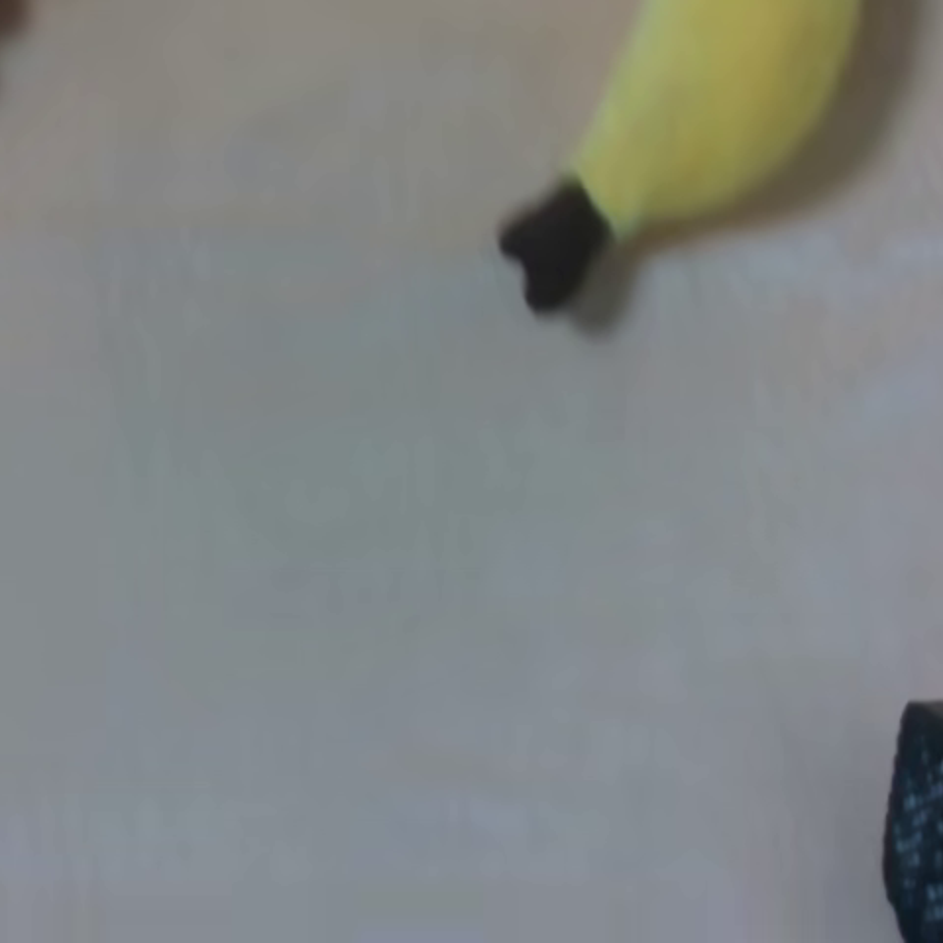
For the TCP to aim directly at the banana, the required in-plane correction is 0.082 meters to the right and 0.051 meters up.
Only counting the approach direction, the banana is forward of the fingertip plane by 0.176 meters.
